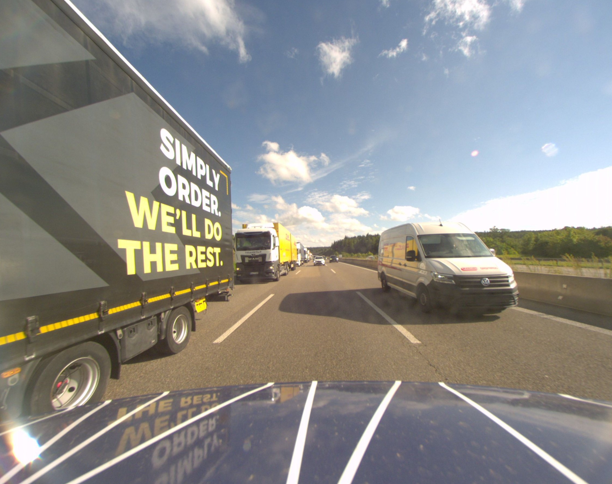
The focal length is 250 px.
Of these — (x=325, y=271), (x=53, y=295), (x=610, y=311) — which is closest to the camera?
(x=53, y=295)

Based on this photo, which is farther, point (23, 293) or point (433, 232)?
point (433, 232)

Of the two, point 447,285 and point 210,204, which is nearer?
point 210,204

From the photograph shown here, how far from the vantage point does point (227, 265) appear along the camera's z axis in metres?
6.29

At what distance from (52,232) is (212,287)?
3.29 metres

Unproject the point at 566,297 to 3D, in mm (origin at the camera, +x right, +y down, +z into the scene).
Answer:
(6965, 1472, 6255)

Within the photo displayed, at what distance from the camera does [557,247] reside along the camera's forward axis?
3854cm

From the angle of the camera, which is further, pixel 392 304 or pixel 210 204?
pixel 392 304

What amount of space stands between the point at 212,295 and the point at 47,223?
335cm

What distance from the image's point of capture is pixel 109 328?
271 cm

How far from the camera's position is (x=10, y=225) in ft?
6.15

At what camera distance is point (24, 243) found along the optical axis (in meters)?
1.96

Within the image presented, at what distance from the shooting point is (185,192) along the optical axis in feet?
14.6

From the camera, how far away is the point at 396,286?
8.26 m

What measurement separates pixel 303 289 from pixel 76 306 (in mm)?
10603

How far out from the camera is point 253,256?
597 inches

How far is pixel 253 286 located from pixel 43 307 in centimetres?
1277

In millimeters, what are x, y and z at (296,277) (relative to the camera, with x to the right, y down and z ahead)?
(-692, 2813, 19102)

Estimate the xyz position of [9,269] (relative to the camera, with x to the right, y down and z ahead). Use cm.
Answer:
(-214, 20, 186)

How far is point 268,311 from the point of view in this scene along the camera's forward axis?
774cm

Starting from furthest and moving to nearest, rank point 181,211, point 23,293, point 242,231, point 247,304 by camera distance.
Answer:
point 242,231
point 247,304
point 181,211
point 23,293

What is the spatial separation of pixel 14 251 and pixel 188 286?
2.49 m

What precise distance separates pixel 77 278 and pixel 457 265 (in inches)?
309
